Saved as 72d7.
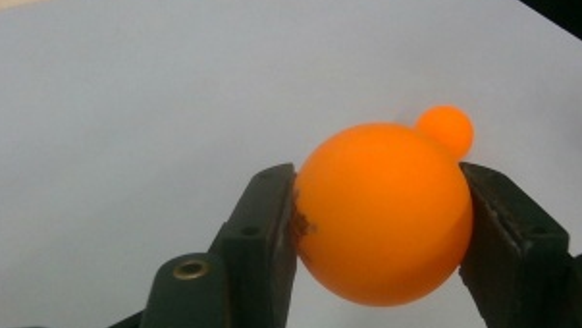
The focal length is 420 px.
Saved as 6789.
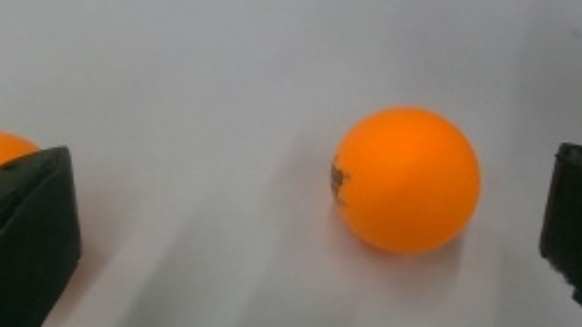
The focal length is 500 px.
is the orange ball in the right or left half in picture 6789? right
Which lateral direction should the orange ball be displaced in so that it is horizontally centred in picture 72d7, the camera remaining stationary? left
